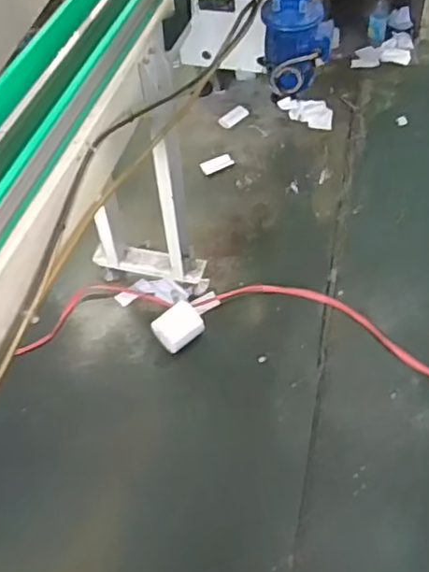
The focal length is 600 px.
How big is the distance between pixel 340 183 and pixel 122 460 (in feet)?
3.728

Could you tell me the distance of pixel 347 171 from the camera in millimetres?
2056

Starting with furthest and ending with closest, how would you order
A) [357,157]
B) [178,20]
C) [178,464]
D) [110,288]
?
[357,157] > [110,288] > [178,464] > [178,20]

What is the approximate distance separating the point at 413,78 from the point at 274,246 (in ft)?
3.077

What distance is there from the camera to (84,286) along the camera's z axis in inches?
72.19

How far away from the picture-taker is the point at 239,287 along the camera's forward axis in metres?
1.767

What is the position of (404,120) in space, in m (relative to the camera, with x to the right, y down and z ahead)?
(0.689, -0.604, 2.115)

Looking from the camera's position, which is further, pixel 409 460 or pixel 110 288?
pixel 110 288

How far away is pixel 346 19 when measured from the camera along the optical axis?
2329mm

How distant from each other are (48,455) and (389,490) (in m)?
0.888

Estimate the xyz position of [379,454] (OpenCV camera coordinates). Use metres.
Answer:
(0.432, 0.436, 1.593)

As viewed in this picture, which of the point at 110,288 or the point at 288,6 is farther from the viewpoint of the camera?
the point at 110,288

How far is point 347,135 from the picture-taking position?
2165 millimetres

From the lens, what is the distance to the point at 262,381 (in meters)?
1.594

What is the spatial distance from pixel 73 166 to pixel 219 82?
1453mm

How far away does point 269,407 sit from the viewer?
5.114 feet

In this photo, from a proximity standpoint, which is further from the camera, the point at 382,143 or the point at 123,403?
the point at 382,143

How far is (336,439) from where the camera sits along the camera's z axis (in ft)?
5.323

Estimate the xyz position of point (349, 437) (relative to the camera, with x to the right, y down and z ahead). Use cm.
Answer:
(35.7, 39.8, 161.5)

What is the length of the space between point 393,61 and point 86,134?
1719 millimetres

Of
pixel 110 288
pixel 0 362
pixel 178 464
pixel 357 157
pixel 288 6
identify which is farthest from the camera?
pixel 357 157

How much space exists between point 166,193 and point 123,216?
1.390ft

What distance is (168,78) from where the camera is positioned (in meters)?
1.277
